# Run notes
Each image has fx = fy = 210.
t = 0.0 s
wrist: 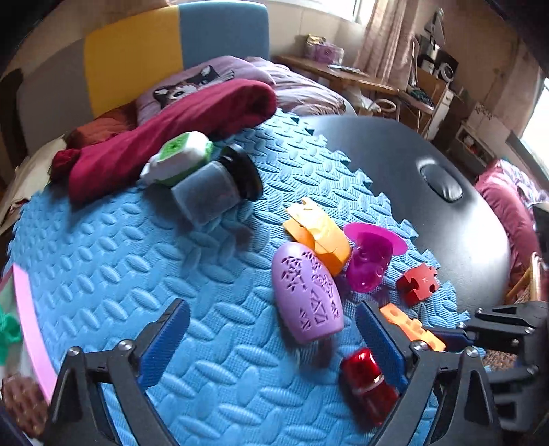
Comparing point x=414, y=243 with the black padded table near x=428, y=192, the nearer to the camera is point x=414, y=243.
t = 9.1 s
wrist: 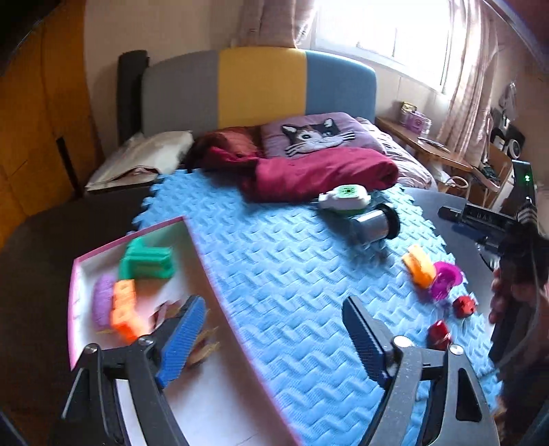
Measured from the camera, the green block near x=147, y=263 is 208 millimeters away.
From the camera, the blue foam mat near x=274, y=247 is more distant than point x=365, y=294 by 44 millimeters.
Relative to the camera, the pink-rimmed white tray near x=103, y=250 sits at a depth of 222 millimeters.
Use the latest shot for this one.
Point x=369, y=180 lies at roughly 358 millimeters from the camera.
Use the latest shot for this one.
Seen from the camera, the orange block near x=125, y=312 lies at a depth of 157 millimeters.
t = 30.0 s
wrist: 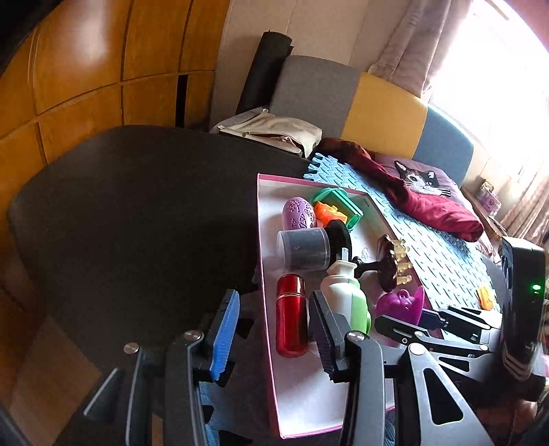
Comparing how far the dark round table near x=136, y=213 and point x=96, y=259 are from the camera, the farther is the dark round table near x=136, y=213.
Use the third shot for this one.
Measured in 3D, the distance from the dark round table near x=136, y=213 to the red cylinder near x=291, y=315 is 243 millimeters.
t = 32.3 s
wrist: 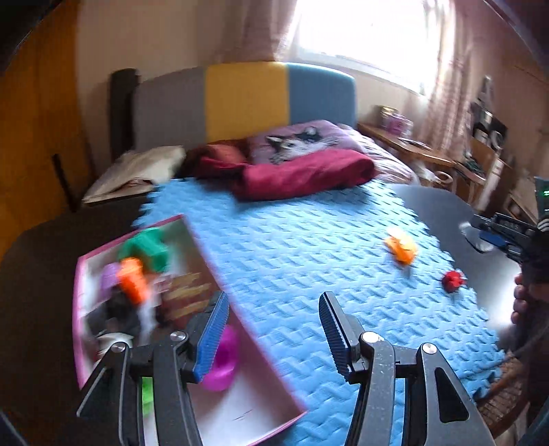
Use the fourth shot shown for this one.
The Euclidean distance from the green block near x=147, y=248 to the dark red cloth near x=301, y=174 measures 308 millimeters.
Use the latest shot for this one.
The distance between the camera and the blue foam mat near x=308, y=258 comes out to 283 millimeters.
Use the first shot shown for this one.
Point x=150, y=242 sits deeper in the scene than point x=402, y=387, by 114 millimeters.
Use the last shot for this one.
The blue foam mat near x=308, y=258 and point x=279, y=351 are 135 millimeters apart.
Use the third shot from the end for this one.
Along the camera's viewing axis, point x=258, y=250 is 275 millimeters out.
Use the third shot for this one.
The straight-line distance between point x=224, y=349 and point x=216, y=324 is 12 millimeters.
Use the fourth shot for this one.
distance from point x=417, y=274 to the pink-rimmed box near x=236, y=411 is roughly 299 millimeters
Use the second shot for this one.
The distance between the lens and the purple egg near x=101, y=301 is 169 millimeters.
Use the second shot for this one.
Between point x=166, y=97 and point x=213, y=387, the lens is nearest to point x=213, y=387.
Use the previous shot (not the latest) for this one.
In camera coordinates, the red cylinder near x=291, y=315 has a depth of 151 millimeters.
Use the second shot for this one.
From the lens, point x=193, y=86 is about 679 millimeters away.
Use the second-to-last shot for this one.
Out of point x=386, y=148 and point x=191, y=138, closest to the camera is point x=191, y=138.
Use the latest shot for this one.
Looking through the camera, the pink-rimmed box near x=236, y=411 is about 136 millimeters away.
